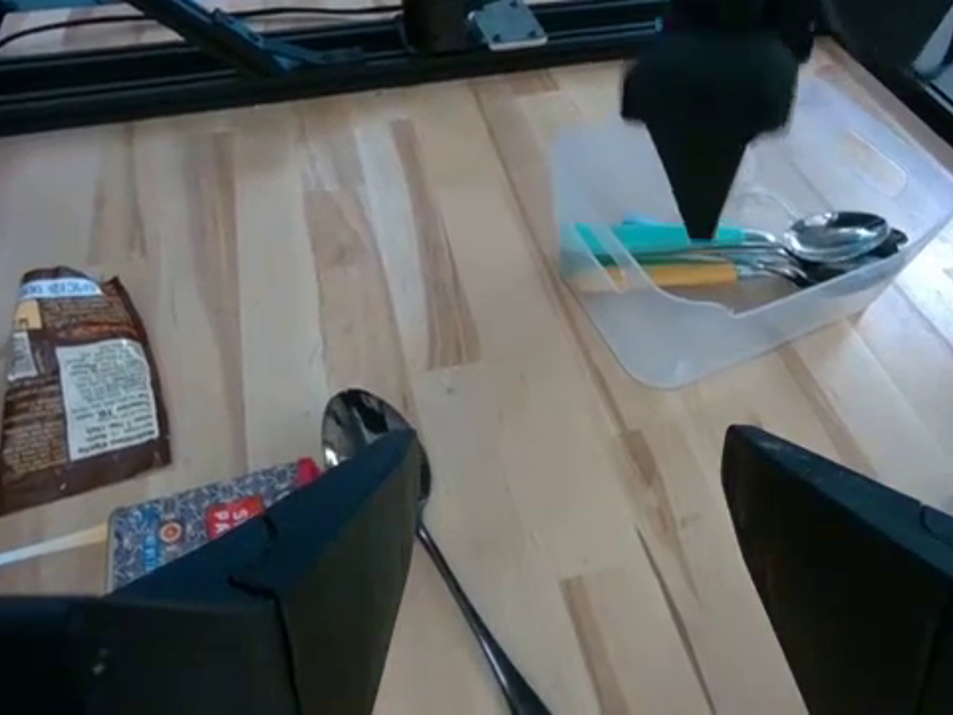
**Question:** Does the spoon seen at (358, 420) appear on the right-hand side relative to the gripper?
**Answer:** no

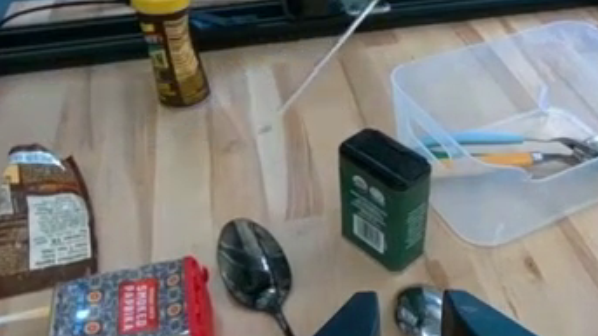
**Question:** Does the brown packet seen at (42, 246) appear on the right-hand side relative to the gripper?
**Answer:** no

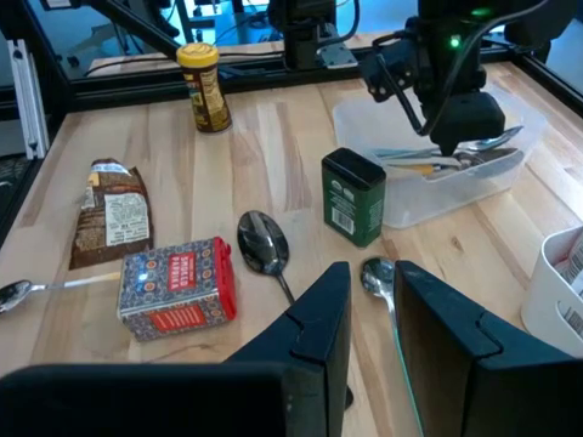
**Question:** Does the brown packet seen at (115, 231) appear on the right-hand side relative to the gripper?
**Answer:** no

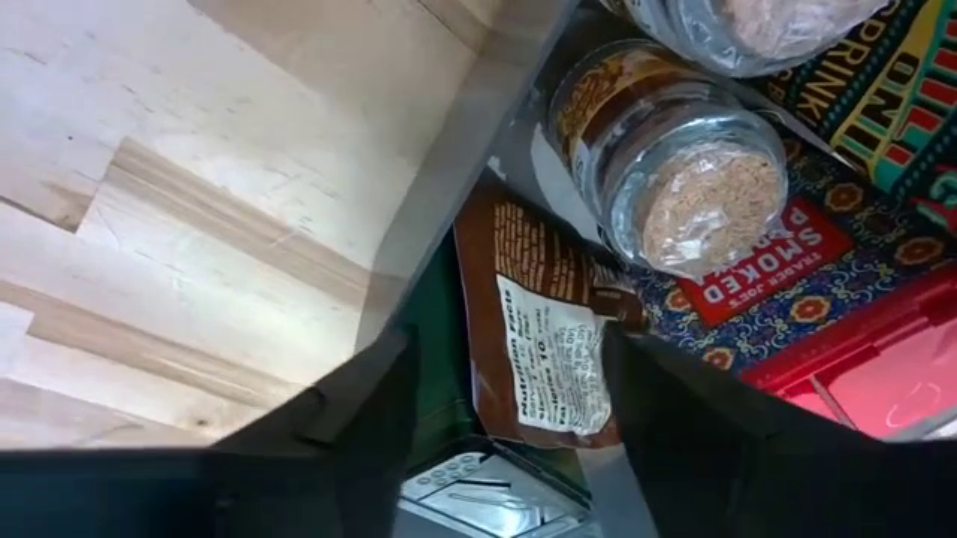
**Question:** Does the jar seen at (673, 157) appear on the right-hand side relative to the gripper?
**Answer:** yes

